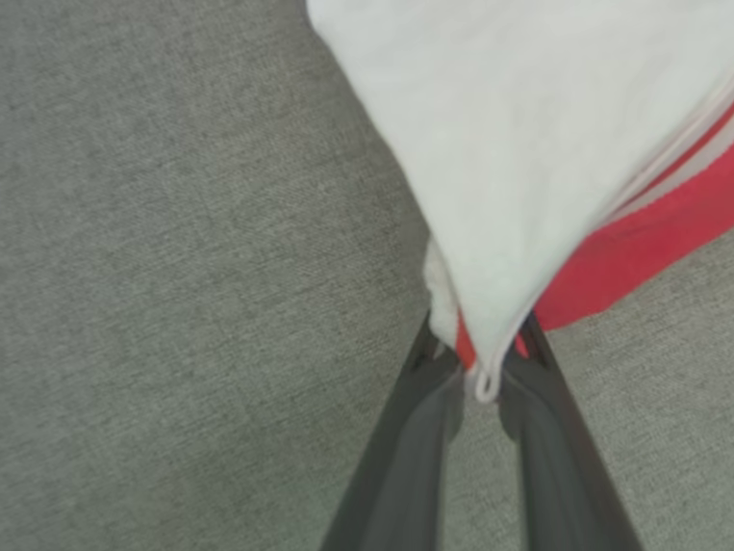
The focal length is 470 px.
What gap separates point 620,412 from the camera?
0.129 meters

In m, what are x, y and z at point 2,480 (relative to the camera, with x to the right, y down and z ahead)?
(-0.094, 0.053, 0.139)

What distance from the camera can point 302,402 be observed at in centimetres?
13.2

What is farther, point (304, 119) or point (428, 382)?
point (304, 119)

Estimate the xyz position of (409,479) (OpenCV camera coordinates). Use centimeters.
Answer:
(0.6, 2.7, 6.2)

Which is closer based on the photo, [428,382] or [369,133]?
[428,382]

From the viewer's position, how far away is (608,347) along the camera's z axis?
127 millimetres

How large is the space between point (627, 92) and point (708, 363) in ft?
0.283

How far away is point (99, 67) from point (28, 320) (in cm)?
6.7

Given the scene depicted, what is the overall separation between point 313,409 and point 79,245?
7.3 centimetres

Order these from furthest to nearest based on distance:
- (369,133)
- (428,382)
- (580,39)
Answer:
(369,133) > (580,39) > (428,382)

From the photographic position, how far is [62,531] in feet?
0.454

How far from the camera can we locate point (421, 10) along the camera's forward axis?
113 millimetres

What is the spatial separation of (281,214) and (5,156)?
0.071 m

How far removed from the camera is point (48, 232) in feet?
0.443

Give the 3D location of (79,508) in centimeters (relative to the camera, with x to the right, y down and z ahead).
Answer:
(-7.5, 6.1, 13.8)

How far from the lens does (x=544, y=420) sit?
0.220 feet

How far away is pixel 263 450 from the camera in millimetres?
134

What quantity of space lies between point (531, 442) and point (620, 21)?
0.105m

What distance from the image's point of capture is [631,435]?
0.130 metres

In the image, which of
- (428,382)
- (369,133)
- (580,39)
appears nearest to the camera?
(428,382)

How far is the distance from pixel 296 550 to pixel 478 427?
61 millimetres
